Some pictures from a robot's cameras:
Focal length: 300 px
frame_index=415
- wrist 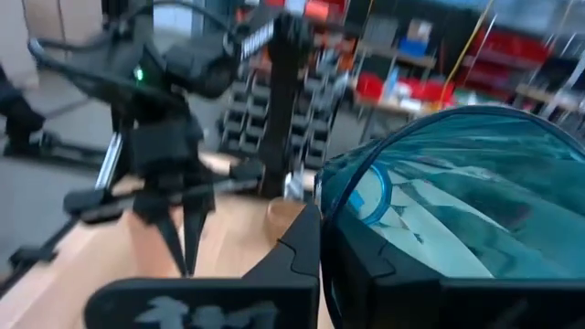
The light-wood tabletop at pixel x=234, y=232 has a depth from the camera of 62.9 cm.
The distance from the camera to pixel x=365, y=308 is 6.2 cm.
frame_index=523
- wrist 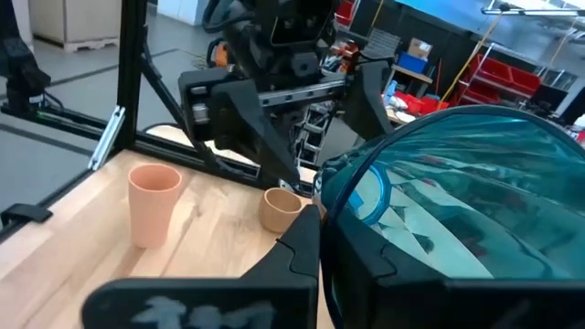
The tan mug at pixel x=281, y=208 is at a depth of 65.6 cm.
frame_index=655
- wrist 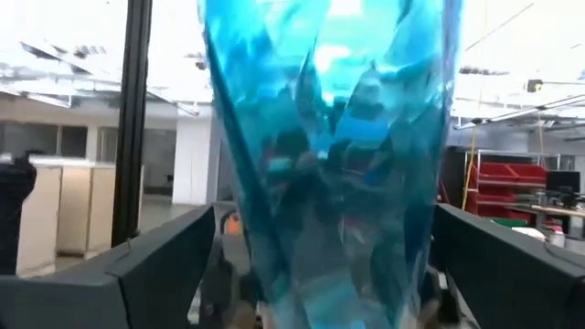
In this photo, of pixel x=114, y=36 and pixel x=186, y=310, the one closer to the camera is pixel x=186, y=310.
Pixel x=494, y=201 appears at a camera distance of 420.0 cm.
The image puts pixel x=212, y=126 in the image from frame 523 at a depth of 21.9 cm.
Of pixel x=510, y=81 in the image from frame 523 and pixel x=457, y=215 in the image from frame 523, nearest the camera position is pixel x=457, y=215 in the image from frame 523.
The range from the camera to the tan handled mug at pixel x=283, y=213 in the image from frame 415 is 65.0 cm.
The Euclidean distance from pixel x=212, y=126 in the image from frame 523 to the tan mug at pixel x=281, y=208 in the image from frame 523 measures 45.6 cm.
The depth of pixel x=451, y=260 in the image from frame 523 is 12.9 cm.
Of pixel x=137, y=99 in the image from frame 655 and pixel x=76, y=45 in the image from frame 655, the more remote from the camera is pixel x=76, y=45 in the image from frame 655.
